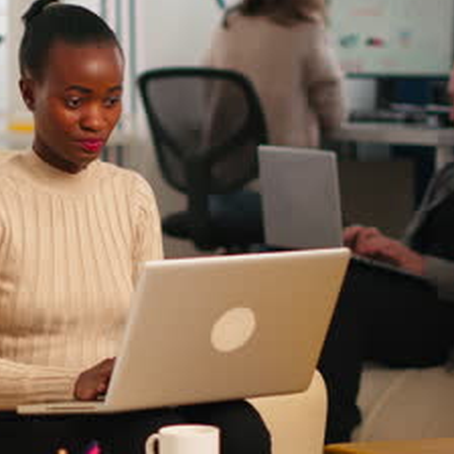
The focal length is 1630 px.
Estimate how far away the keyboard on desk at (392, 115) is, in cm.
585.5
